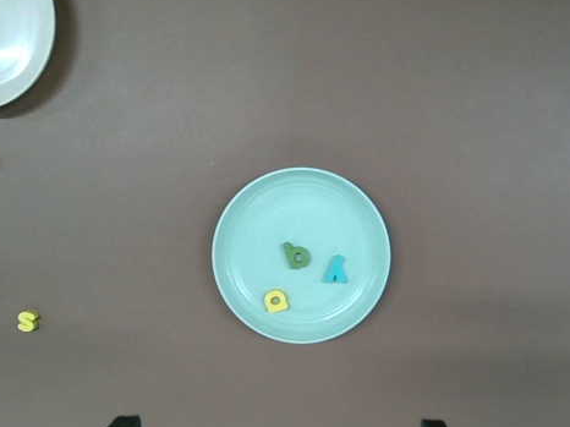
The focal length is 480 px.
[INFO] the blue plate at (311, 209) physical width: 8 inches
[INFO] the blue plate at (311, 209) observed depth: 21 inches
